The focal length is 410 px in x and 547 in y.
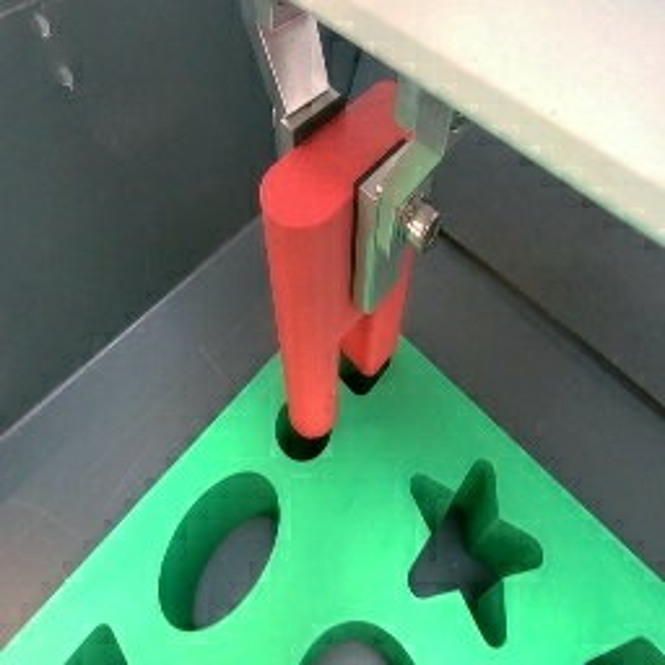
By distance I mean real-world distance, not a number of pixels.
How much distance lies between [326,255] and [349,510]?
9.4cm

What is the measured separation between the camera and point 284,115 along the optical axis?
123 millimetres

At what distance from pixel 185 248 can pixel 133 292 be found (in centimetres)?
4.2

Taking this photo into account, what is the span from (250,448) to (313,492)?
3.3 centimetres

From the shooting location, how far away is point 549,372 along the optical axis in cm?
25.9

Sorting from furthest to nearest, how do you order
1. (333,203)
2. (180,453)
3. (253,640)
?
(180,453)
(253,640)
(333,203)

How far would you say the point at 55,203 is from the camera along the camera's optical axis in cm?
22.6

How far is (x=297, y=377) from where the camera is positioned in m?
0.158

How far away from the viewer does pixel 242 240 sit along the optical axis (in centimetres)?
31.6

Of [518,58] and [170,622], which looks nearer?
[518,58]

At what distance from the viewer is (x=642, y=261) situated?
0.241 metres

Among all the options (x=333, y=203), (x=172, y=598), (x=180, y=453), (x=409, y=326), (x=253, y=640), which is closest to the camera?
(x=333, y=203)

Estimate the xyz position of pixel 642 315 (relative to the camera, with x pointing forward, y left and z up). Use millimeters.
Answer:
(243, -192, 8)

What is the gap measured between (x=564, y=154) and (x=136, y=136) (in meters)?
0.244

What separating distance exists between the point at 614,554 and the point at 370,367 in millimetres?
114

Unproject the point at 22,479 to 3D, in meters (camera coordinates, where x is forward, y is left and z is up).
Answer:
(0.233, 0.176, -0.064)

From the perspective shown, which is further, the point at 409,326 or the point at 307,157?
the point at 409,326

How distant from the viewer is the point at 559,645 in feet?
0.491

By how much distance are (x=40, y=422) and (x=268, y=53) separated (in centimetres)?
23.3

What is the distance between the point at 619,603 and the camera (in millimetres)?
155

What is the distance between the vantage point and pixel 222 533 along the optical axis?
0.209 m

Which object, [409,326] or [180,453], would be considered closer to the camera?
[180,453]

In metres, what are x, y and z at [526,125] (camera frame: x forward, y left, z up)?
(0.068, -0.034, 0.026)
